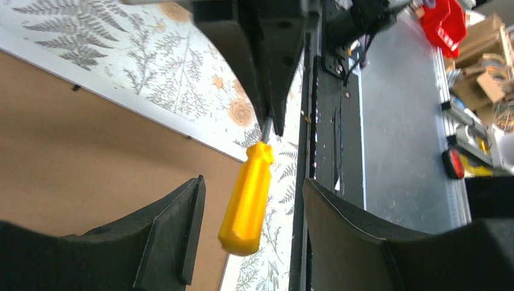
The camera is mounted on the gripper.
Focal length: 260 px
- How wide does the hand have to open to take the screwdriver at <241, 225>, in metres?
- 0.017 metres.
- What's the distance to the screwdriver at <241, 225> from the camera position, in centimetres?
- 10.9 centimetres.
